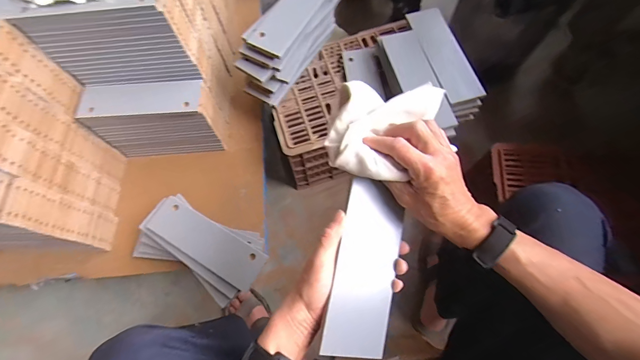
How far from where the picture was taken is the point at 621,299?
0.308 m

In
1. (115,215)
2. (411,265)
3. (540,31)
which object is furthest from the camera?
(411,265)

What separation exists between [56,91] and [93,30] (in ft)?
0.516

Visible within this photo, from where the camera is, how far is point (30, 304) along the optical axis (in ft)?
2.591

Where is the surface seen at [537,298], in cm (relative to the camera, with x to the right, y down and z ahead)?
(23.5, 12.9, 33.7)

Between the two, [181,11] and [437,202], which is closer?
[437,202]

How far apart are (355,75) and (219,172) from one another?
0.431m

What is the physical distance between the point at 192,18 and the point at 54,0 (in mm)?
228

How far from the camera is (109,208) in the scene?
2.526ft

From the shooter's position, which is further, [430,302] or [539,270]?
[430,302]

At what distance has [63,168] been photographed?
64.9 cm

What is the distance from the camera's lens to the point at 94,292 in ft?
2.705

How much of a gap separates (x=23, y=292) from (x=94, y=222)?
1.008ft

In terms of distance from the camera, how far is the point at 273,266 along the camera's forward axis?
873 millimetres

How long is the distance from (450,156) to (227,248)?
0.483m

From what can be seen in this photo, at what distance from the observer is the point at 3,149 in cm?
52.5

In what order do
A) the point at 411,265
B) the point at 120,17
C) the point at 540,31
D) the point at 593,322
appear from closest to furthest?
1. the point at 593,322
2. the point at 120,17
3. the point at 540,31
4. the point at 411,265

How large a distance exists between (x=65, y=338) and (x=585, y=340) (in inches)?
42.18

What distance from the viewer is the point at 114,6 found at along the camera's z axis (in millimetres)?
544

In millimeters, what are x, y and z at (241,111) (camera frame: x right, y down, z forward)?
(-217, -191, 868)

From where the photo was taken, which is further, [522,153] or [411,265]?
[411,265]

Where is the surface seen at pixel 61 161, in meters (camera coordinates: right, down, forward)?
(-0.535, -0.039, 0.645)

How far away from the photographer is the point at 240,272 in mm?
634
